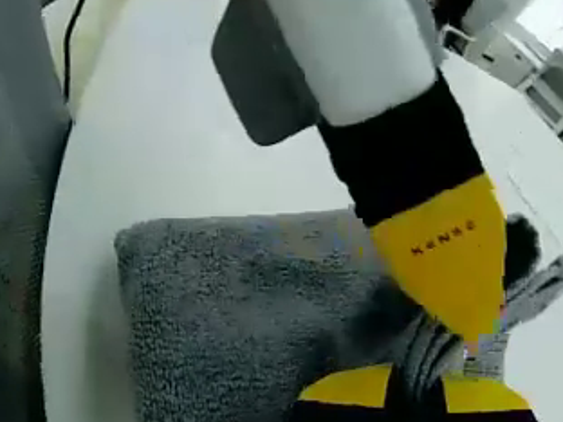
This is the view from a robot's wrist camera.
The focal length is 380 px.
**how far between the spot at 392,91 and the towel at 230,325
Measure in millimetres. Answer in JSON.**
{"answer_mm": 107}

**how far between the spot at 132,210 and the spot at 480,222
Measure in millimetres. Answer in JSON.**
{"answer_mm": 199}

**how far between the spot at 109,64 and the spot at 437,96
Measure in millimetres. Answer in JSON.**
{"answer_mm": 307}

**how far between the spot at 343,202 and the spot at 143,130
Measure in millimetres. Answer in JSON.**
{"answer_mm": 167}

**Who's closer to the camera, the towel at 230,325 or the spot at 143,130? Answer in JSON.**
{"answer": "towel at 230,325"}

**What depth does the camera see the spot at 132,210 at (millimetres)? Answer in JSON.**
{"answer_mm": 220}

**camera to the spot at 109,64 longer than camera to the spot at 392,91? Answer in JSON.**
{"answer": true}

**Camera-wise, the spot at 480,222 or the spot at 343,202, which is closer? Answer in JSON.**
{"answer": "spot at 480,222"}

